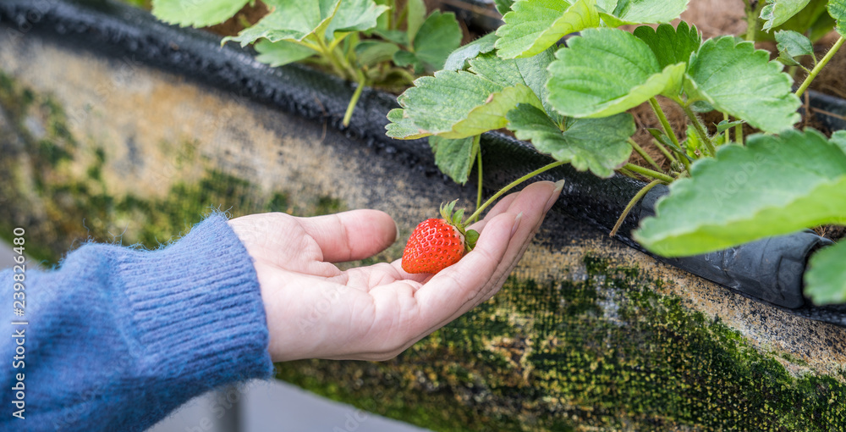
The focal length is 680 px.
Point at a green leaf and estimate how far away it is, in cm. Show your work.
Position in the image: (466, 97)
Edge pixels: (405, 114), (525, 84)
Size in pixels = sqrt((525 - 405)^2 + (114 - 84)^2) = 124 px
Real size: about 6.4 cm
Depth = focal length * real size / size in pixels = 680 * 6.4 / 124 = 35.1 cm
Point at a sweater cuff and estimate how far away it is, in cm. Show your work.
Position in the image: (199, 309)
Edge pixels: (175, 243), (226, 382)
Size in pixels = sqrt((226 - 175)^2 + (382 - 243)^2) = 148 px
Real size: about 7.9 cm
Depth = focal length * real size / size in pixels = 680 * 7.9 / 148 = 36.3 cm
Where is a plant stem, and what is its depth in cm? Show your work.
Position in the image: (512, 186)
Edge pixels: (467, 218), (563, 161)
Size in pixels = sqrt((563 - 467)^2 + (218 - 161)^2) = 112 px
Real size: about 6.2 cm
Depth = focal length * real size / size in pixels = 680 * 6.2 / 112 = 37.6 cm
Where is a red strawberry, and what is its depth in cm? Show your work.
Position in the image: (438, 242)
Edge pixels: (403, 269), (463, 223)
Size in pixels = sqrt((463 - 403)^2 + (269 - 223)^2) = 76 px
Real size: about 4.3 cm
Depth = focal length * real size / size in pixels = 680 * 4.3 / 76 = 38.5 cm
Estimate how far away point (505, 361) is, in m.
0.448
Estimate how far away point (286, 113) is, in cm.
51.0
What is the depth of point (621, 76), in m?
0.321
